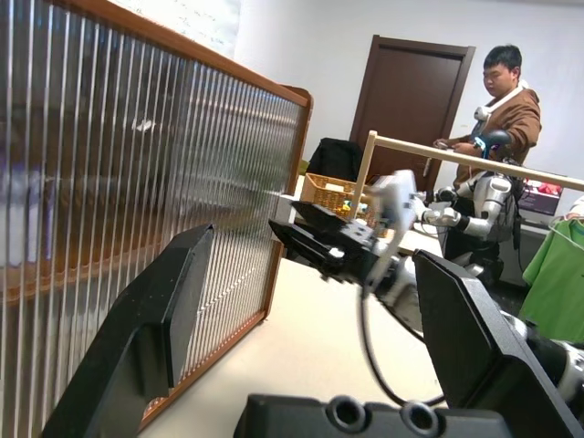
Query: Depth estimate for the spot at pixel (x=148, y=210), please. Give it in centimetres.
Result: Approximately 24.9 centimetres
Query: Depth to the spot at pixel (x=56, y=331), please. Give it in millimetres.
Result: Approximately 209 millimetres
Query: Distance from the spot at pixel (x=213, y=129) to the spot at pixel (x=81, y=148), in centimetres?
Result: Approximately 11.6 centimetres
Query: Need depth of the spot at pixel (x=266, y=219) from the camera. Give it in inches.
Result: Approximately 17.7 inches
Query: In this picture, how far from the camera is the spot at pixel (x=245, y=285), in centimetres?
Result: Approximately 44.6 centimetres
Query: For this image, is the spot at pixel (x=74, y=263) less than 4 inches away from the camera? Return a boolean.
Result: False
